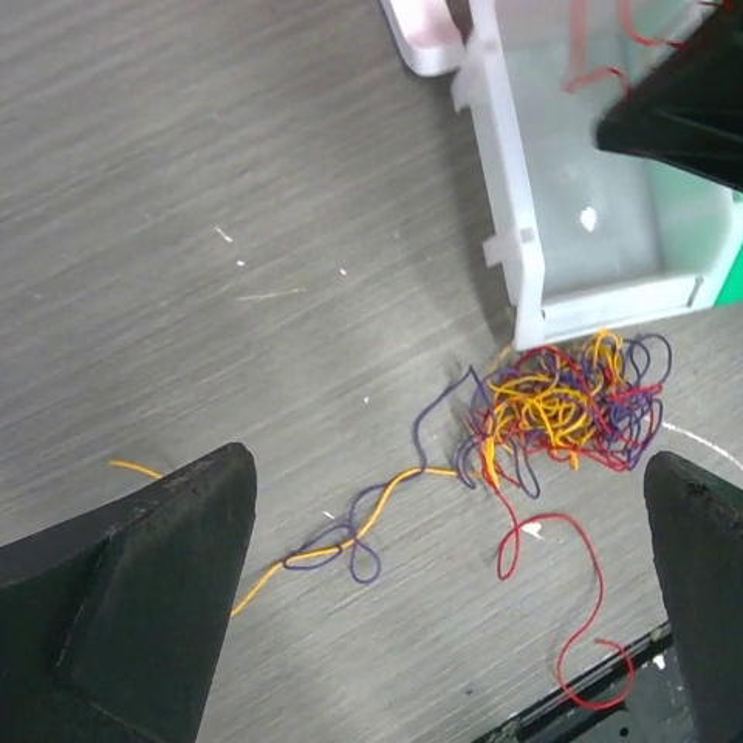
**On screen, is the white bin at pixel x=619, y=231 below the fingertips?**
no

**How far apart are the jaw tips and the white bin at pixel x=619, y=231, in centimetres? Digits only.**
29.2

